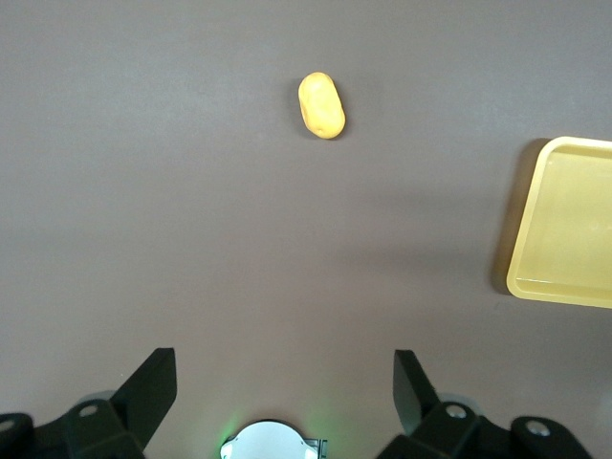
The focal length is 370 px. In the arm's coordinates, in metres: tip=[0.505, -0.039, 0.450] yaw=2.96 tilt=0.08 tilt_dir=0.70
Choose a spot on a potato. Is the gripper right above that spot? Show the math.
Potato: at (321, 105)
Where the gripper would land: (317, 229)
Offset right in the image ≈ 0.013 m
Offset up in the image ≈ 0.183 m
Image right, in the arm's axes = (cos(yaw), sin(yaw)) = (cos(2.96), sin(2.96)) = (-0.984, 0.181)
Image up, in the arm's axes = (-sin(yaw), cos(yaw)) = (-0.181, -0.984)
Move = offset right × image right + offset up × image up = 0.013 × (-0.984, 0.181) + 0.183 × (-0.181, -0.984) = (-0.046, -0.178) m
New position = tip + move = (0.505, -0.039) + (-0.046, -0.178) = (0.459, -0.217) m
Distance to move = √((-0.046)² + (-0.178)²) = 0.184 m
Lined up (within 0.02 m)? 0.184 ≥ 0.02, so no
